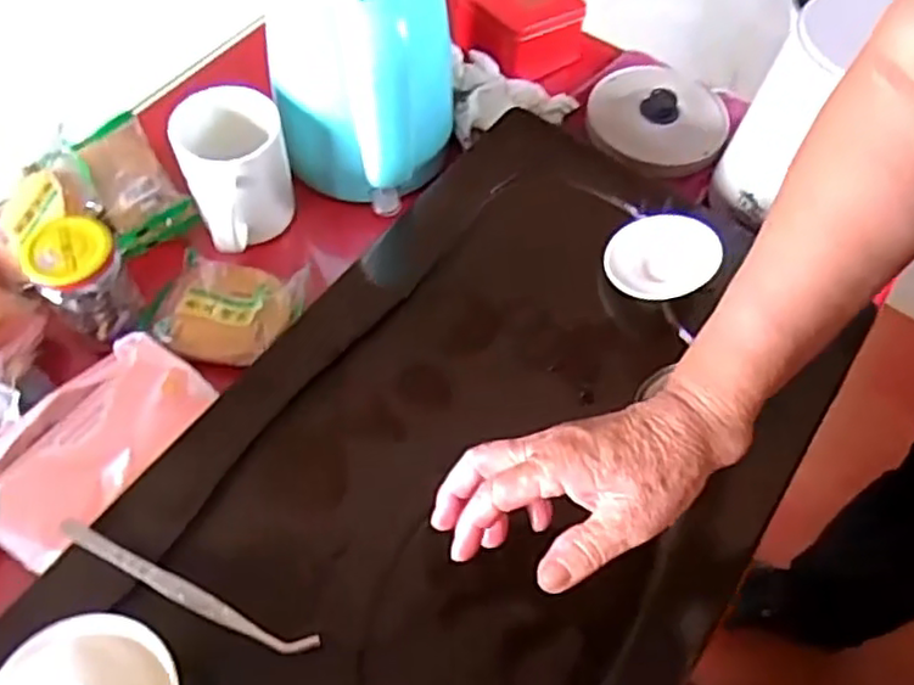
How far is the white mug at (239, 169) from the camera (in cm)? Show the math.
Edges: (207, 88), (269, 241)
True size across the view ≈ 13.5 cm
Size in pixels = √((269 - 207)² + (241 - 88)²) = 165 px
Focal length ≈ 770 px
Depth = focal length × true size / size in pixels = 770 × 13.5 / 165 = 63.0 cm
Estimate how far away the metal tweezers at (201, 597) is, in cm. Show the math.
Edges: (64, 533), (311, 651)
True size across the view ≈ 16.1 cm
Size in pixels = √((311 - 64)² + (651 - 533)²) = 274 px
Depth = focal length × true size / size in pixels = 770 × 16.1 / 274 = 45.2 cm
